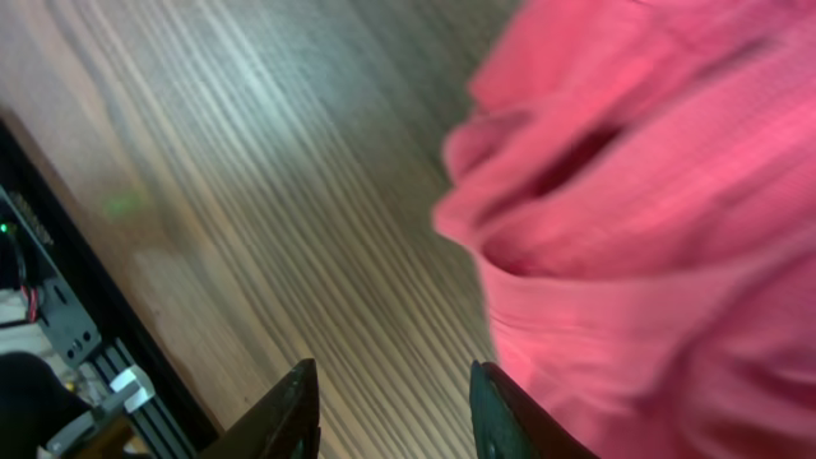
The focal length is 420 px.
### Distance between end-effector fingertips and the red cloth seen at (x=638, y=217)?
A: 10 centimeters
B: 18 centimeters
A

